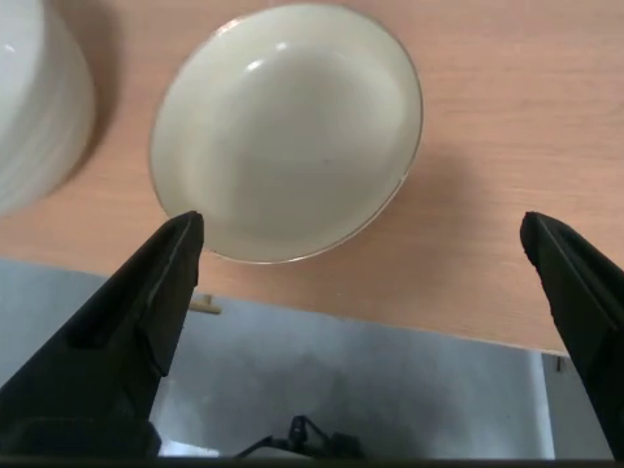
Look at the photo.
The distance from the camera to pixel (603,104) is 217 mm.
From the lens, pixel (237,427) is about 1004 mm away.
The depth of pixel (224,159) is 269 mm.
Between pixel (310,35) and pixel (273,282), the one lying at greater depth is pixel (310,35).
Along the camera's viewing axis, pixel (151,203) is 272 mm out.
Pixel (609,161) appears at a camera distance of 205 mm.
